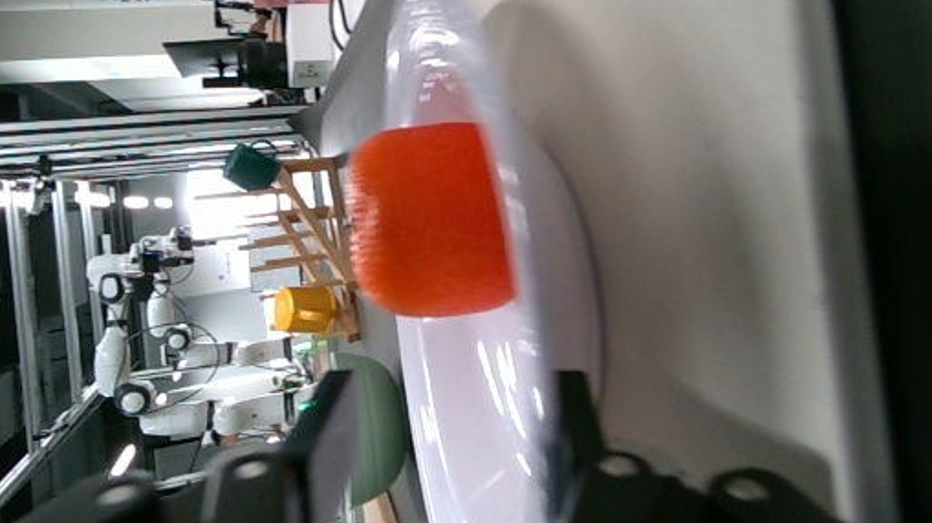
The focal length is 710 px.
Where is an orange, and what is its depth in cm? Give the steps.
Location: (433, 218)
Edges: (413, 127), (441, 317)
Size in pixels = √((441 − 413)² + (317 − 127)²) = 192 px
Actual size ≈ 6.1 cm
Distance = focal length × actual size / size in pixels = 710 × 6.1 / 192 = 22.6 cm
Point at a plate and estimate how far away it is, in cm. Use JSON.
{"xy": [509, 450], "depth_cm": 25.5}
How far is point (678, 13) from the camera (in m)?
0.151
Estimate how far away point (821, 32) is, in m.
0.113
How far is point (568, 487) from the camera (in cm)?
12.0
